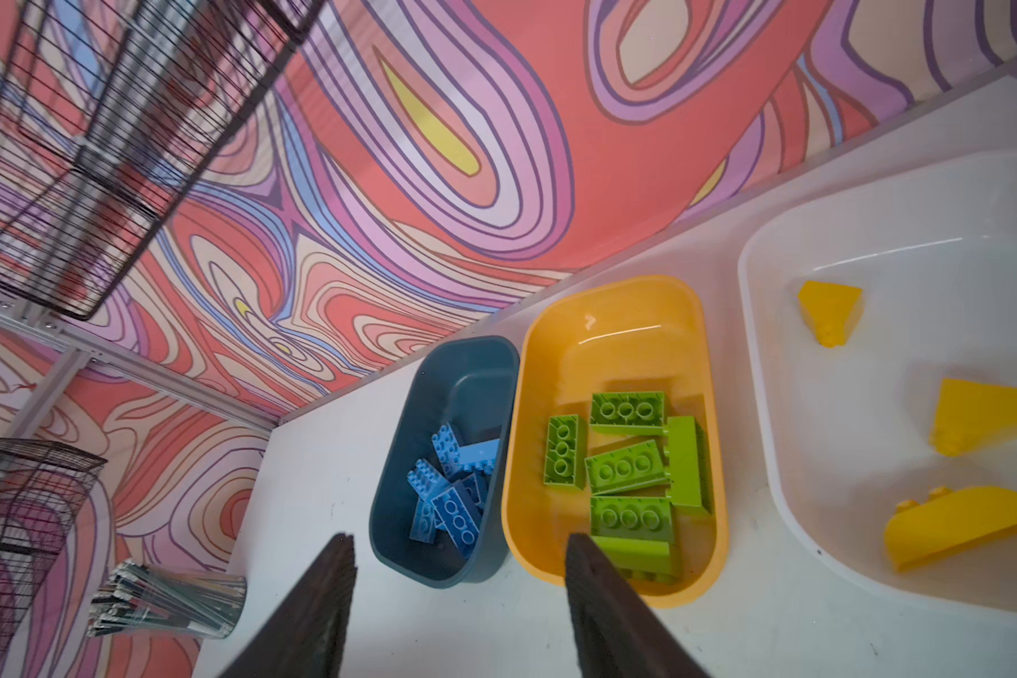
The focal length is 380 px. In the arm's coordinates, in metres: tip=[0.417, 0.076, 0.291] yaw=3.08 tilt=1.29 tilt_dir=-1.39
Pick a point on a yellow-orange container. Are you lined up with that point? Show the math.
Yellow-orange container: at (620, 337)
Where the gripper would land, going straight down: (710, 645)
Offset right in the image ≈ 0.018 m, ignoring height (the point only appears left of the landing spot because of the viewpoint)
Offset up in the image ≈ 0.243 m
Image right, in the arm's axes = (cos(yaw), sin(yaw)) = (cos(3.08), sin(3.08)) = (-0.998, 0.062)
Image up, in the arm's axes = (-sin(yaw), cos(yaw)) = (-0.062, -0.998)
Move = offset right * image right + offset up * image up = 0.018 * (-0.998, 0.062) + 0.243 * (-0.062, -0.998) = (-0.033, -0.241) m
Target = tip + move = (0.417, 0.076) + (-0.033, -0.241) = (0.384, -0.165) m
Length of the move = sqrt((-0.033)^2 + (-0.241)^2) = 0.243 m
Lined up (within 0.02 m)? 0.243 >= 0.02, so no
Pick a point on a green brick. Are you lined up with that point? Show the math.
Green brick: at (624, 469)
Where the gripper would land, going straight down: (710, 645)
Offset right in the image ≈ -0.017 m
Offset up in the image ≈ 0.114 m
Image right, in the arm's axes = (cos(yaw), sin(yaw)) = (cos(3.08), sin(3.08)) = (-0.998, 0.062)
Image up, in the arm's axes = (-sin(yaw), cos(yaw)) = (-0.062, -0.998)
Move = offset right * image right + offset up * image up = -0.017 * (-0.998, 0.062) + 0.114 * (-0.062, -0.998) = (0.010, -0.115) m
Target = tip + move = (0.417, 0.076) + (0.010, -0.115) = (0.427, -0.039) m
Length of the move = sqrt(0.010^2 + (-0.115)^2) = 0.115 m
Lined up (within 0.02 m)? 0.115 >= 0.02, so no
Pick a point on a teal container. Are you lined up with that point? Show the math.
Teal container: at (466, 379)
Where the gripper would land, going straight down: (710, 645)
Offset right in the image ≈ -0.186 m
Offset up in the image ≈ 0.286 m
Image right, in the arm's axes = (cos(yaw), sin(yaw)) = (cos(3.08), sin(3.08)) = (-0.998, 0.062)
Image up, in the arm's axes = (-sin(yaw), cos(yaw)) = (-0.062, -0.998)
Move = offset right * image right + offset up * image up = -0.186 * (-0.998, 0.062) + 0.286 * (-0.062, -0.998) = (0.168, -0.297) m
Target = tip + move = (0.417, 0.076) + (0.168, -0.297) = (0.585, -0.221) m
Length of the move = sqrt(0.168^2 + (-0.297)^2) = 0.341 m
Lined up (within 0.02 m)? 0.341 >= 0.02, so no
